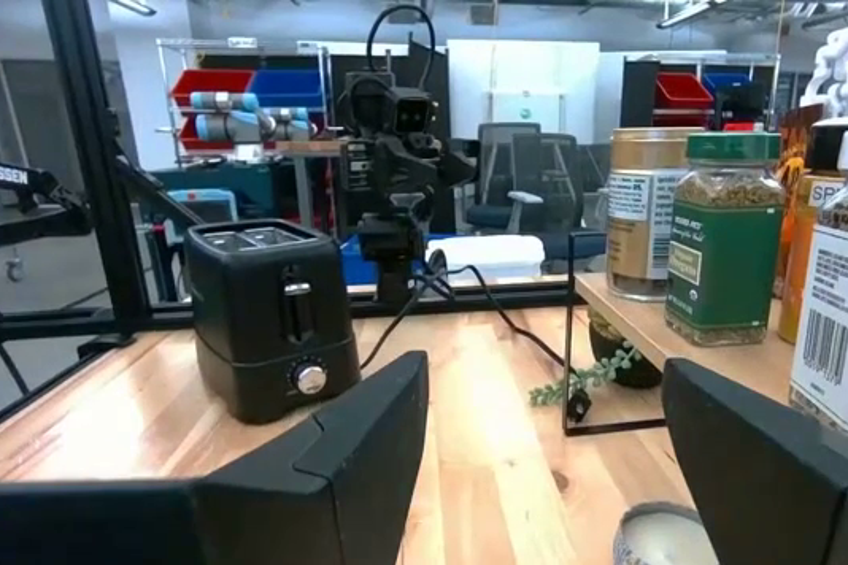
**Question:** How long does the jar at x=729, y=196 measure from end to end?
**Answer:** ~10.5 centimetres.

